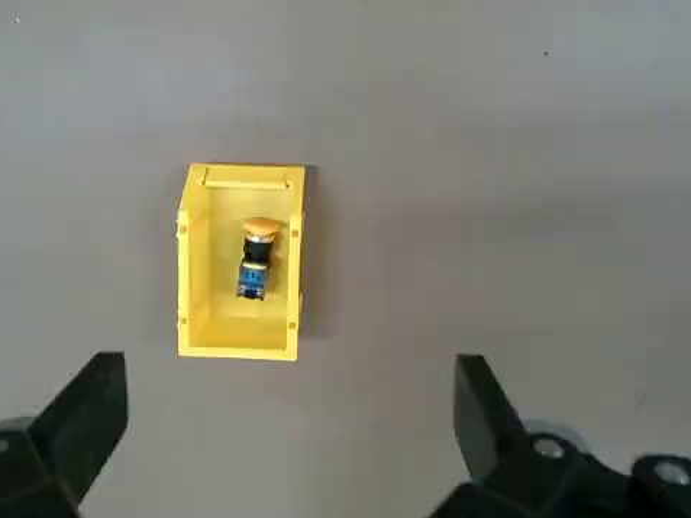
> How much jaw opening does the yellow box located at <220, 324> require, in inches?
4.4
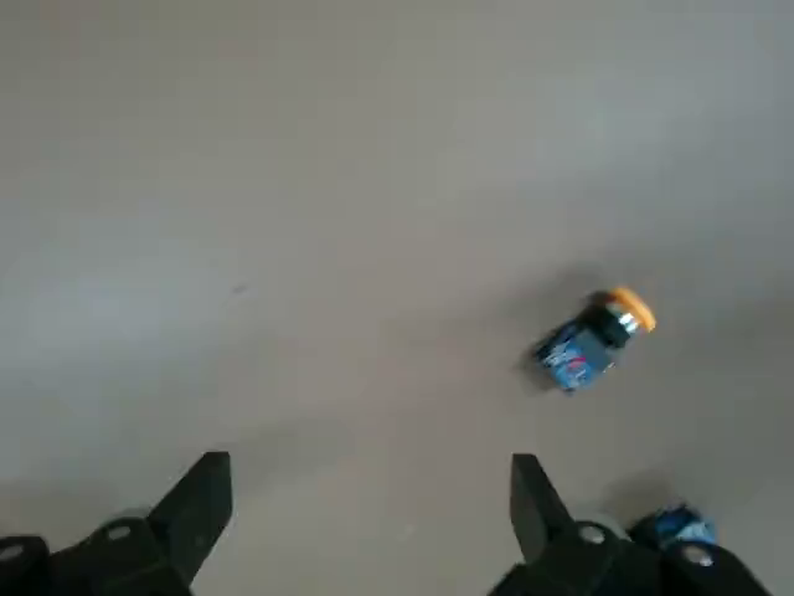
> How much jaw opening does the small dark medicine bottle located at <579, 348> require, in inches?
1.6
